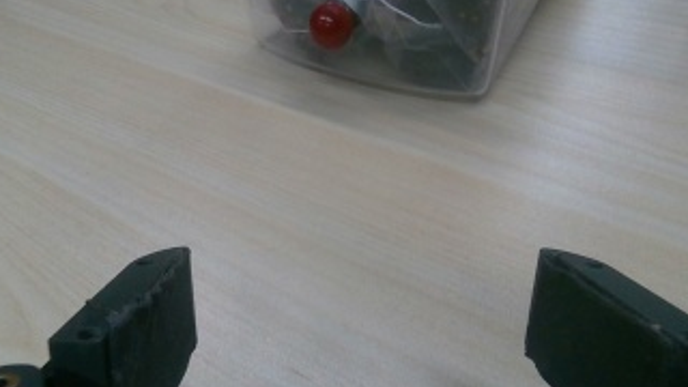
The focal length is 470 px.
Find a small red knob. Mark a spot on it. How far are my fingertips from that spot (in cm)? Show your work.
Where the fingertips would meet: pixel (354, 276), depth ≈ 11.2 cm
Small red knob: pixel (332, 20), depth ≈ 17.6 cm
Ahead = object depth − fingertip depth = 17.6 − 11.2 = 6.4 cm
Right of the fingertips ≈ -0.3 cm
Down from the fingertips ≈ -9.2 cm
Distance = √(ahead² + right² + down²) = √(6.4² + (-0.3)² + (-9.2)²) = 11.2 cm
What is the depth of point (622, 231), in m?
0.150
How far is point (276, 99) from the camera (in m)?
0.205
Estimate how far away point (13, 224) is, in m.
0.163
